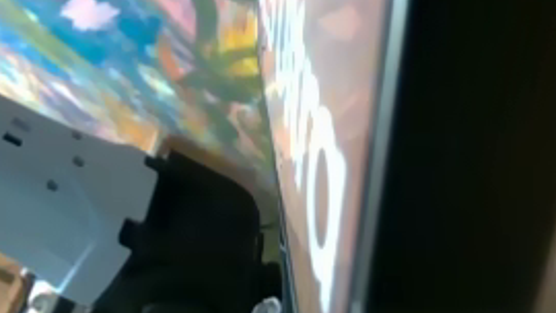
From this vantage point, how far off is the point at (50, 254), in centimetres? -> It's 29.7cm away.
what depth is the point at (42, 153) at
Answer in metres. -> 0.296m from the camera.
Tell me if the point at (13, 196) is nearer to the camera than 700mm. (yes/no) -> Yes
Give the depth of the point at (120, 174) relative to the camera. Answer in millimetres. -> About 310mm.
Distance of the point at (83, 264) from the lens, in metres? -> I'd say 0.300m.
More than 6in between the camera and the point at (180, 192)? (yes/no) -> Yes
